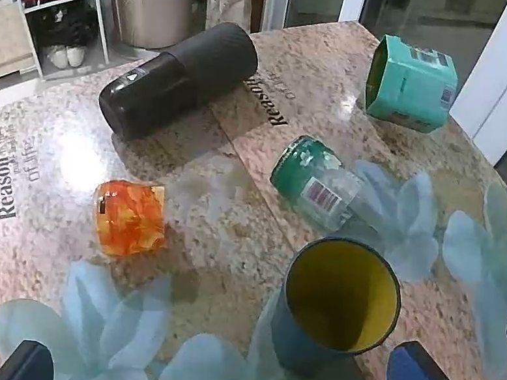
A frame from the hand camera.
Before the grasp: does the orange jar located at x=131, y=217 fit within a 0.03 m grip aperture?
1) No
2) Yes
1) No
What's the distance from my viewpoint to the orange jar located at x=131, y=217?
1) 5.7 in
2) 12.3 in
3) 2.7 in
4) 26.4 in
2) 12.3 in
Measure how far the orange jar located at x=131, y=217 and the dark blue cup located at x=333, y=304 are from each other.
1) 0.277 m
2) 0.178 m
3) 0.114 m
2) 0.178 m
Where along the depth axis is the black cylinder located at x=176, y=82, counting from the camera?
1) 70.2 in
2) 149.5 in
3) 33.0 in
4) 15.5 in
4) 15.5 in
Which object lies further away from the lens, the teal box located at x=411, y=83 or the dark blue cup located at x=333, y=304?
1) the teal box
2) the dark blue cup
1) the teal box
